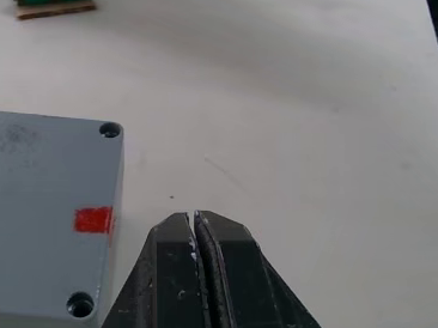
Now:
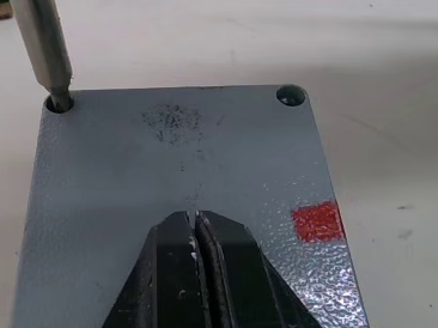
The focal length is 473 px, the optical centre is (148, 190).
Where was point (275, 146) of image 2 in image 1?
[80, 166]
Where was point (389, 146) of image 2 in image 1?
[230, 187]
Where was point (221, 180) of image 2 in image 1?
[31, 185]
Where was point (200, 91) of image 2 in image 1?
[39, 120]
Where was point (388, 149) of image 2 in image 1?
[228, 189]
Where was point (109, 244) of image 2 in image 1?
out of view
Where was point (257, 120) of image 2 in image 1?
[74, 146]
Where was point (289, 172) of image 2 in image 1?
[82, 186]
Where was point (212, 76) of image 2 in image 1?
[102, 114]
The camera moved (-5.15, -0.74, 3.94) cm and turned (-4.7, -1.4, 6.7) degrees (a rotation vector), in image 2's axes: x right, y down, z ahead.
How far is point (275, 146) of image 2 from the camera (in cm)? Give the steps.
Same point in image 1: (80, 166)
Lens distortion: small
Corrected for the turn = (80, 166) rotated by (4.7, 1.4, -6.7) degrees = (87, 135)
Shift in x = 87 - 275 = -188 px
Pixels from centre = 87 - 148 = -61 px
Depth = (focal length * move right - pixels from centre * move ahead) / shift = (473 * (-5.15) - (-61) * 3.94) / (-188) = (-2435.95 - (-240.34)) / (-188) = -2195.61 / (-188) = 11.7 cm
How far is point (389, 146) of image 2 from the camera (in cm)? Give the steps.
Same point in image 1: (230, 187)
Lens distortion: small
Corrected for the turn = (230, 187) rotated by (4.7, 1.4, -6.7) degrees = (239, 138)
Shift in x = 239 - 389 = -150 px
Pixels from centre = 239 - 148 = 91 px
Depth = (focal length * move right - pixels from centre * move ahead) / shift = (473 * (-5.15) - 91 * 3.94) / (-150) = (-2435.95 - 358.54) / (-150) = -2794.49 / (-150) = 18.6 cm
